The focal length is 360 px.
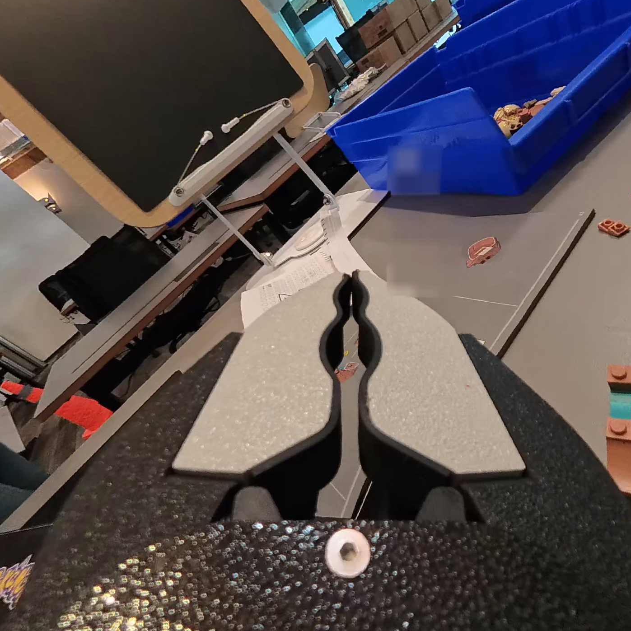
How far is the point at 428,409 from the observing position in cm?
7.3

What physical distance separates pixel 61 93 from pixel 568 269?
56.3cm

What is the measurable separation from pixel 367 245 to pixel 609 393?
295 millimetres

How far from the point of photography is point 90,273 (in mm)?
2431

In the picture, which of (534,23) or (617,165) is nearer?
(617,165)

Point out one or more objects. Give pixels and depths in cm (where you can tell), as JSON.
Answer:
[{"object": "open instruction booklet", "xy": [507, 275], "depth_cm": 23.6}, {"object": "blue bin", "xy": [507, 134]}]

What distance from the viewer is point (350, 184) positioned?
634mm

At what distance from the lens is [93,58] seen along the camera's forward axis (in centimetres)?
46.0

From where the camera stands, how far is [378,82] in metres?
1.995

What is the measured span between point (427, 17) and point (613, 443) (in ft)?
10.078

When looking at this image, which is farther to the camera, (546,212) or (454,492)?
(546,212)

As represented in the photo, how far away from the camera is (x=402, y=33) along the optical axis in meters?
2.252

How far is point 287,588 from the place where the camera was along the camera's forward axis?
0.047 meters

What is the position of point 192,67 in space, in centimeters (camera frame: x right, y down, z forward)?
(-15.3, -32.1, 48.1)

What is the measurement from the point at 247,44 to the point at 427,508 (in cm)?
60.0

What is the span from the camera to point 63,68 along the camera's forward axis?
0.454 meters

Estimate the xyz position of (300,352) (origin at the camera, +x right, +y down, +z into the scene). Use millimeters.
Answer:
(-3, 9, 90)

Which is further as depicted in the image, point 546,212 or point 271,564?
point 546,212
